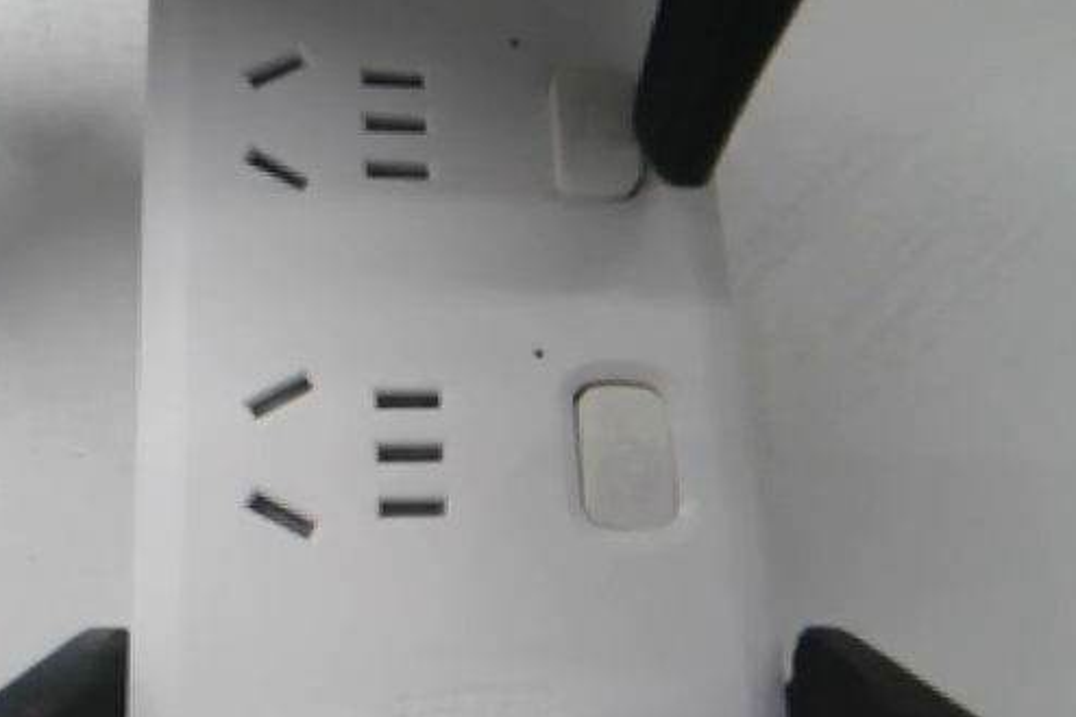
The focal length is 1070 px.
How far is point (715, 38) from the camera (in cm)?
11.8
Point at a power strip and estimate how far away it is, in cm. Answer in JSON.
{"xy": [458, 663], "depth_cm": 11.4}
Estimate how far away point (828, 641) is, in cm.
11.4
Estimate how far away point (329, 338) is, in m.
0.124
